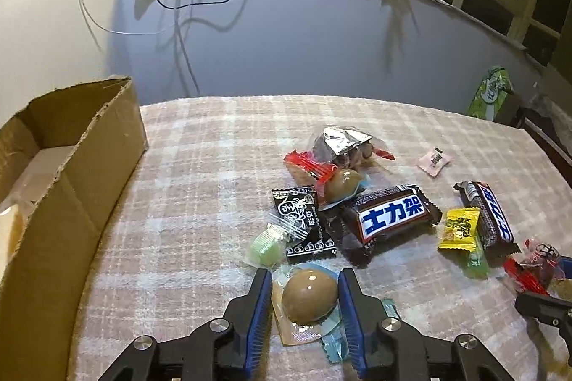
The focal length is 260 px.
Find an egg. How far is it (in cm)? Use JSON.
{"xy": [309, 296], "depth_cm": 11.3}
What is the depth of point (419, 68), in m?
0.672
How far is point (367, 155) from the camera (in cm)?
19.3
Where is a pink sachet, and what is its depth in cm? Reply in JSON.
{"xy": [435, 160], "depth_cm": 22.5}
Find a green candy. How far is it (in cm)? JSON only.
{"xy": [264, 250], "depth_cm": 13.4}
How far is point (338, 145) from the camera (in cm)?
16.9
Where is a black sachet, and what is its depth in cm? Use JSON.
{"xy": [306, 225], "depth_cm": 14.8}
